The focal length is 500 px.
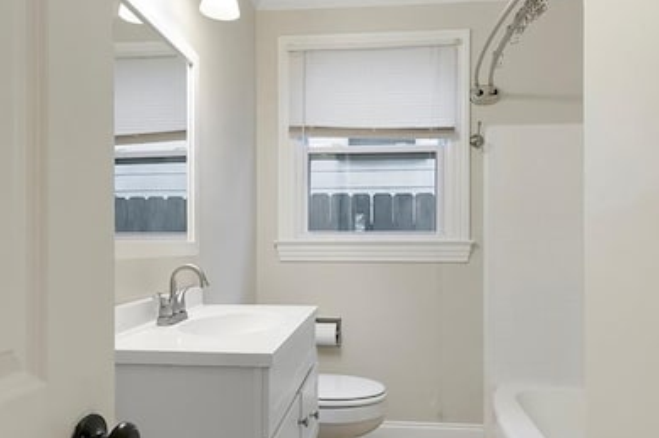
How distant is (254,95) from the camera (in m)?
2.68

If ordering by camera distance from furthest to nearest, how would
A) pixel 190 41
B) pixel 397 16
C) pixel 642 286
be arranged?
pixel 397 16 → pixel 190 41 → pixel 642 286

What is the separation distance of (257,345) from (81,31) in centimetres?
76

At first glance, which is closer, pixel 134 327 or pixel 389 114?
pixel 134 327

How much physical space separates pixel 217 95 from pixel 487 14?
57.2 inches

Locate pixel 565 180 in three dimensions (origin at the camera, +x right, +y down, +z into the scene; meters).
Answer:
(1.18, -0.19, 2.52)

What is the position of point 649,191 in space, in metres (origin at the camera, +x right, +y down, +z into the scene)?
(0.47, -0.04, 0.73)

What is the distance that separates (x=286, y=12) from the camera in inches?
107

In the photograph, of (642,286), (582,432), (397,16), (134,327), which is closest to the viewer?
(642,286)

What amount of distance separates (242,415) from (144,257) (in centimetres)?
67

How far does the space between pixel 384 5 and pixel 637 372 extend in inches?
92.5

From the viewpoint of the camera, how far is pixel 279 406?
1.15 metres

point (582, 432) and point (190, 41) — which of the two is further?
point (582, 432)

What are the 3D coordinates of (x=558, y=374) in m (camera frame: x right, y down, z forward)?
(1.14, 0.78, 2.46)

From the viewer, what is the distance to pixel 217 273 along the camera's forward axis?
6.89 feet

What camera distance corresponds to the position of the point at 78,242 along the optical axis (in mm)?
513

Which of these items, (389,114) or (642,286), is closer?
(642,286)

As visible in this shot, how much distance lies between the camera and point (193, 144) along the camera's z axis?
185 centimetres

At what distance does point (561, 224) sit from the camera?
2.51 meters

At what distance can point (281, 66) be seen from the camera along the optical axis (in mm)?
2710

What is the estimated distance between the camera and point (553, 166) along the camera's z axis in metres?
2.53

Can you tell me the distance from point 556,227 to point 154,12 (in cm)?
203

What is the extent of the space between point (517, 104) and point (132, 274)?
6.65ft
